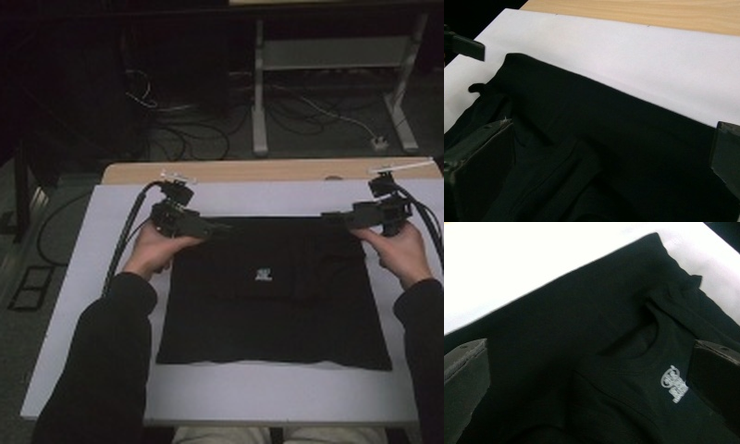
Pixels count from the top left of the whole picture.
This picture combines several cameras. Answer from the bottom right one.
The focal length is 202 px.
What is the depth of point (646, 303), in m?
0.239
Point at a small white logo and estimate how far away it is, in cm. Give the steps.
Pixel: (675, 384)
Opposite edges: (666, 372), (683, 396)
Span in the image = √((683 − 666)² + (396 − 372)²) = 29 px
Real span ≈ 2.8 cm
Depth = focal length × real span / span in the image = 202 × 2.8 / 29 = 19.5 cm
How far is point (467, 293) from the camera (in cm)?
17.4
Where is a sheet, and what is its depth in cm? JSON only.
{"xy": [490, 273], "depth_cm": 19.2}
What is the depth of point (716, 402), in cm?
7.4
